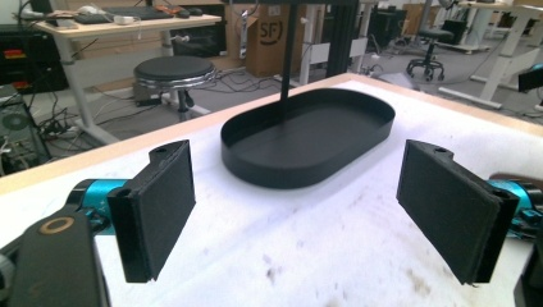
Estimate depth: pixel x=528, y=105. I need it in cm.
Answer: 235.9 centimeters
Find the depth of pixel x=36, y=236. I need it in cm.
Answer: 5.8 centimeters
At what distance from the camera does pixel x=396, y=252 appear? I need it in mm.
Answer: 241 millimeters
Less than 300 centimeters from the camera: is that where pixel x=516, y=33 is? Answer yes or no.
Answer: yes
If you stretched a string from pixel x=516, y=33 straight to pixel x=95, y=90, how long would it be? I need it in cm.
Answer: 321.6 centimeters
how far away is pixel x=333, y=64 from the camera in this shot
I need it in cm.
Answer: 144.7 centimeters
